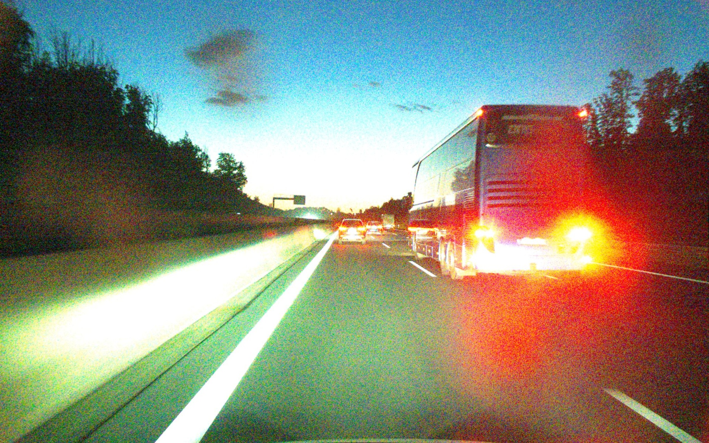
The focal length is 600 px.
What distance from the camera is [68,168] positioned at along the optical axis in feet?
221

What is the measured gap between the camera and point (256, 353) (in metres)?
6.72

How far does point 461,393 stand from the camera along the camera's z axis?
532 centimetres

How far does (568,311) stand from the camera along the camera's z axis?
1029cm

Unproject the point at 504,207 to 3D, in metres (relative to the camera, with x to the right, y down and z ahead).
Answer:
(2.89, -0.19, 11.90)

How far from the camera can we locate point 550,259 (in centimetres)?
1193

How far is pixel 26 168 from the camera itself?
2205 inches

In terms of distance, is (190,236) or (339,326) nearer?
(339,326)

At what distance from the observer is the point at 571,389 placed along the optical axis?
5.61m

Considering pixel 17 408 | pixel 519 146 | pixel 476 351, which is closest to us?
pixel 17 408

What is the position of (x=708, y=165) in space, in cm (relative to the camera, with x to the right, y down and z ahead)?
(4010, -578, 6859)

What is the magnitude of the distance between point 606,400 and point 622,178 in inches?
3150

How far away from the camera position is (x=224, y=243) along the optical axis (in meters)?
12.0

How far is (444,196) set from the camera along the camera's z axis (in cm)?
1783

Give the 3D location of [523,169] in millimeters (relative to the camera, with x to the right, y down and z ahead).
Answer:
(3258, -919, 11929)

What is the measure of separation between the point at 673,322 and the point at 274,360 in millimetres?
6562

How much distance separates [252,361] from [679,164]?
7746 cm

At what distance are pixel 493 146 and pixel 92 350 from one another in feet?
28.1

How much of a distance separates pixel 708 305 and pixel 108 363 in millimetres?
10591

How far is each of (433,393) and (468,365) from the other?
3.52 ft

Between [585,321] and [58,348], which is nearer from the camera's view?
[58,348]

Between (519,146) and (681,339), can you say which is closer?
(681,339)

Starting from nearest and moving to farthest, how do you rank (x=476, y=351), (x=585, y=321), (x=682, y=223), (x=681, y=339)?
1. (x=476, y=351)
2. (x=681, y=339)
3. (x=585, y=321)
4. (x=682, y=223)
